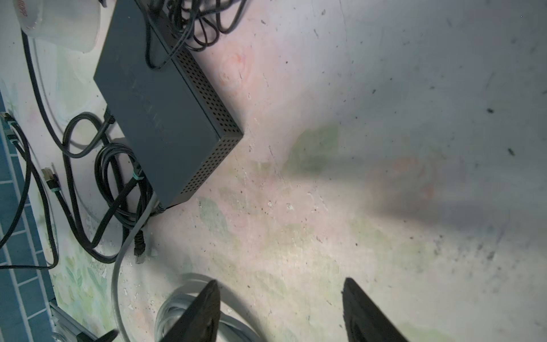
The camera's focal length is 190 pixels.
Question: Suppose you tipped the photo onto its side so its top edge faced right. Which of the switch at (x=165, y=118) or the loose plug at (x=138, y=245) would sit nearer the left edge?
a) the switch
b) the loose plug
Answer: b)

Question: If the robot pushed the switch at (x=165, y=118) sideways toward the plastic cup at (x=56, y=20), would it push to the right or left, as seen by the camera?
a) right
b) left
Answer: b)

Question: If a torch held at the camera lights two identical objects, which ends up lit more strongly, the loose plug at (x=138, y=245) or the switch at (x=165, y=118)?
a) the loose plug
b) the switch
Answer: b)

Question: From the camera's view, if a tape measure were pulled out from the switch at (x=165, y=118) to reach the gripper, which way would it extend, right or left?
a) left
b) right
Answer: b)

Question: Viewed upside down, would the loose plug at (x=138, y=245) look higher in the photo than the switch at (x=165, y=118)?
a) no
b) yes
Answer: b)

